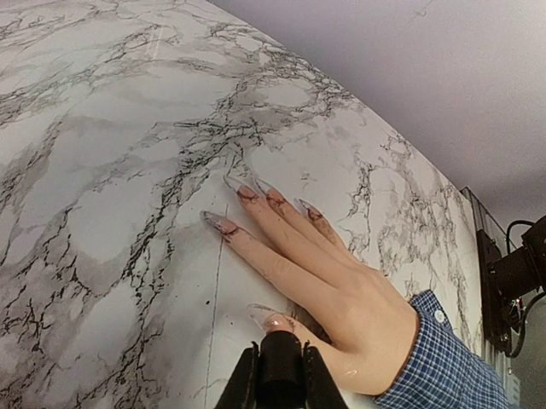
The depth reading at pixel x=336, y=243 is 19.6 centimeters.
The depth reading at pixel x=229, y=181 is 20.2 centimeters.
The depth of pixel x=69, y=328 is 10.4 centimeters.
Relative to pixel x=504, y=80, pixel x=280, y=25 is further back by 10.8 centimeters.
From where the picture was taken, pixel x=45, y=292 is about 10.6 centimeters away.
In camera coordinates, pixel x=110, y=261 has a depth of 13.3 centimeters.
